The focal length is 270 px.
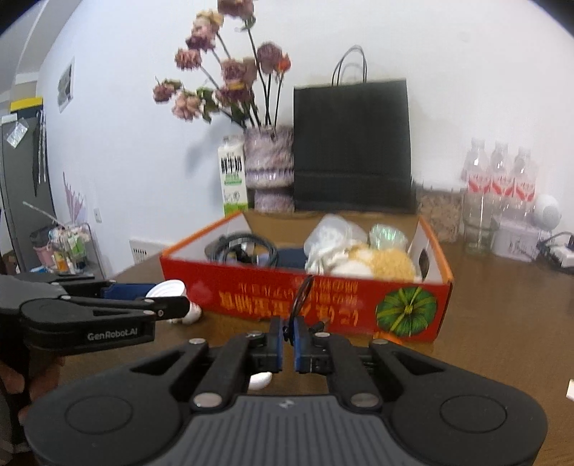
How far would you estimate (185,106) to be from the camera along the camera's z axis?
501 millimetres

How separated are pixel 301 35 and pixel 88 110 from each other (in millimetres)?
1330

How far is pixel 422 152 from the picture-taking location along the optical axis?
0.524 m

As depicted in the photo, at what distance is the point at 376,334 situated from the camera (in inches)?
9.72

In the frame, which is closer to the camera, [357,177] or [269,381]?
[269,381]

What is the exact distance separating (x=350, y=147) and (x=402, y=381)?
20.44 inches

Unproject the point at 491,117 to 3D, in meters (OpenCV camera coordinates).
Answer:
(0.462, -0.321, 0.406)

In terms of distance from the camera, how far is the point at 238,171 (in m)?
0.659

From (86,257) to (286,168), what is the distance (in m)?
1.737

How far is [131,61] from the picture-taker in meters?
0.784

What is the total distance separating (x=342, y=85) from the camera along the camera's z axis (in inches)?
18.09

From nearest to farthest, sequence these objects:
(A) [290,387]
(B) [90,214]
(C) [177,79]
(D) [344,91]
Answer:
(A) [290,387] → (D) [344,91] → (C) [177,79] → (B) [90,214]

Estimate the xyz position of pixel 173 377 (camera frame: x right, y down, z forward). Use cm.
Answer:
(-3.1, 3.3, 6.3)

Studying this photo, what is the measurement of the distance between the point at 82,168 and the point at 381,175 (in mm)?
1702

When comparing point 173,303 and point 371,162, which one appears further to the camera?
point 371,162

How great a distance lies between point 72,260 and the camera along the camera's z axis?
51.23 inches

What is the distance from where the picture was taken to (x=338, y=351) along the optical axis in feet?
0.276

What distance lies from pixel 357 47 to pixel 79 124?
1640 millimetres

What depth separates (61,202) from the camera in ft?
5.173

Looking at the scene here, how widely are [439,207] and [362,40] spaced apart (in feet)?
1.448

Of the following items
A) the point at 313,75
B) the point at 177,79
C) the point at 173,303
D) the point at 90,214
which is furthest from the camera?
the point at 90,214

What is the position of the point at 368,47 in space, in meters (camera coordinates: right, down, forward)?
(0.193, -0.505, 0.467)
